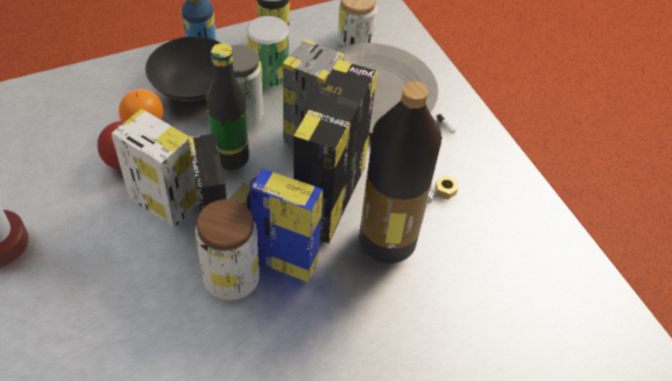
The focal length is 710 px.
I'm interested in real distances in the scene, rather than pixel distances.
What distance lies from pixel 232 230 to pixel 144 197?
0.735ft

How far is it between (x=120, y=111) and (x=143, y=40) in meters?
1.19

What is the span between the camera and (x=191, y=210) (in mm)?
1105

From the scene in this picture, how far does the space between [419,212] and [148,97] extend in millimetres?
496

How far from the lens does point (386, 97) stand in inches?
50.27

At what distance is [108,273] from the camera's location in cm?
103.0

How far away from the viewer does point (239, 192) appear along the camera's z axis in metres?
1.10

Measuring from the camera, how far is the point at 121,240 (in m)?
1.07

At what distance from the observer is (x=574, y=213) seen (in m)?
1.92

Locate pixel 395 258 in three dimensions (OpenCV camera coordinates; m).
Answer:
(0.086, 0.098, 1.059)

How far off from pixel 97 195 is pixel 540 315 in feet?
2.26

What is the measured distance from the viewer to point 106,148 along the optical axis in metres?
1.10

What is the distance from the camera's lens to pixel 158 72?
4.157 ft

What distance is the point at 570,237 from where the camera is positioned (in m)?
1.12

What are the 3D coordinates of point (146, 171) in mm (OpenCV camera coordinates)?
(-273, -26, 1009)

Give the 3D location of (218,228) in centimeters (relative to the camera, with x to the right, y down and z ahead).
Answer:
(-15.2, 5.0, 91.9)
